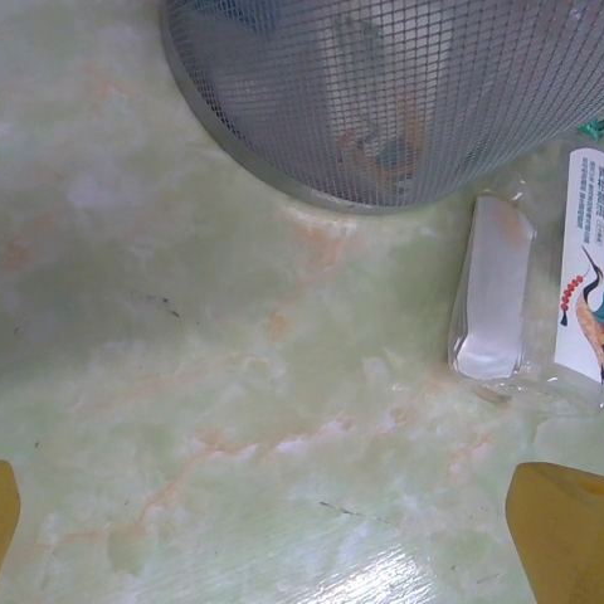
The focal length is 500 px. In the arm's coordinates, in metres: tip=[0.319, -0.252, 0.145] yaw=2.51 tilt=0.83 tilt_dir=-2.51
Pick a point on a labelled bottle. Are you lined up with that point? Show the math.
Labelled bottle: at (589, 282)
Spot straight below the gripper: (169, 444)
Offset right in the image ≈ 0.176 m
Offset up in the image ≈ 0.073 m
Image right, in the arm's axes = (cos(yaw), sin(yaw)) = (cos(2.51), sin(2.51)) = (-0.807, 0.590)
Image up, in the arm's axes = (-sin(yaw), cos(yaw)) = (-0.590, -0.807)
Move = offset right · image right + offset up · image up = 0.176 · (-0.807, 0.590) + 0.073 · (-0.590, -0.807) = (-0.185, 0.045) m
Goal = tip + move = (0.319, -0.252) + (-0.185, 0.045) = (0.134, -0.207) m
Length of the move = √((-0.185)² + 0.045²) = 0.190 m
Lined up (within 0.02 m)? 0.190 ≥ 0.02, so no
